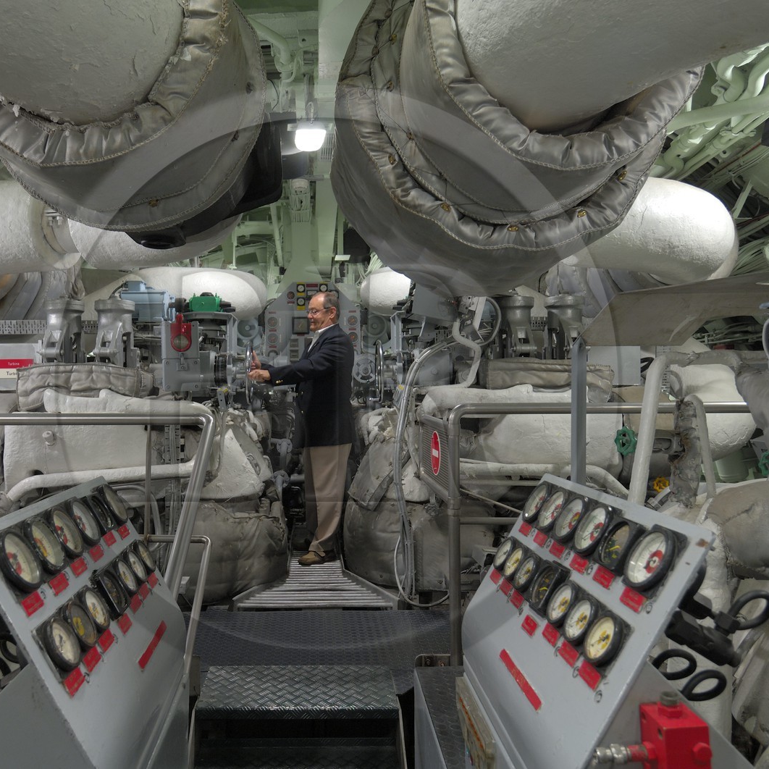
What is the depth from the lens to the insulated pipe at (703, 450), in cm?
242.0
